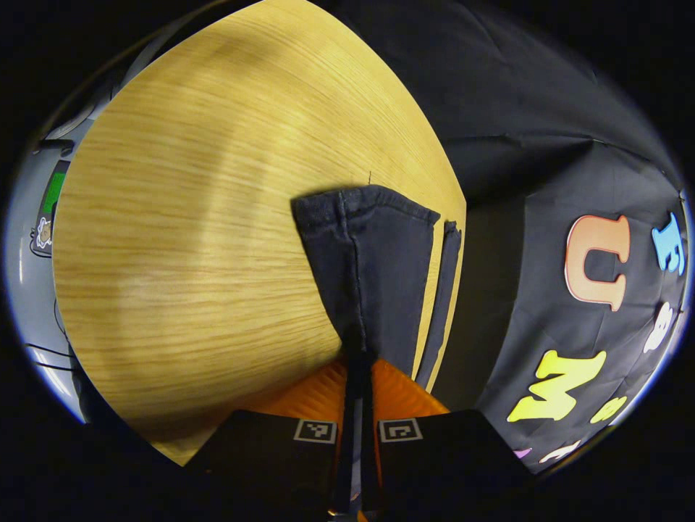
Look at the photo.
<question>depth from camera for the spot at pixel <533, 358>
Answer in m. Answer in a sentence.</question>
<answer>Measured from the camera, the spot at pixel <533, 358> is 0.432m away.</answer>
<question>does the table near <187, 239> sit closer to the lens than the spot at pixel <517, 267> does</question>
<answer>yes</answer>
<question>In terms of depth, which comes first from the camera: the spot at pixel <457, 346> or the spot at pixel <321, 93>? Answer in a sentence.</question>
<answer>Out of the spot at pixel <457, 346> and the spot at pixel <321, 93>, closest to the camera is the spot at pixel <321, 93>.</answer>
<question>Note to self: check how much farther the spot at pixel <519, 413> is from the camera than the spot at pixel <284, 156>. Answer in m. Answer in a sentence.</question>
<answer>Relative to the camera, the spot at pixel <519, 413> is deeper than the spot at pixel <284, 156> by 0.332m.</answer>
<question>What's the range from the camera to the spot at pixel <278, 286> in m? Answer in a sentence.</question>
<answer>The spot at pixel <278, 286> lies at roughly 0.087m from the camera.</answer>
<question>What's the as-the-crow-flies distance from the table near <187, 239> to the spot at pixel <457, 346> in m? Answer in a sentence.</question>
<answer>The direct distance between the table near <187, 239> and the spot at pixel <457, 346> works out to 0.707m.</answer>
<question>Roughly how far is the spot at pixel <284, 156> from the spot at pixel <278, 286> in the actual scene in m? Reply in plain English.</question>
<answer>Straight-line distance, the spot at pixel <284, 156> to the spot at pixel <278, 286>: 0.058m.</answer>
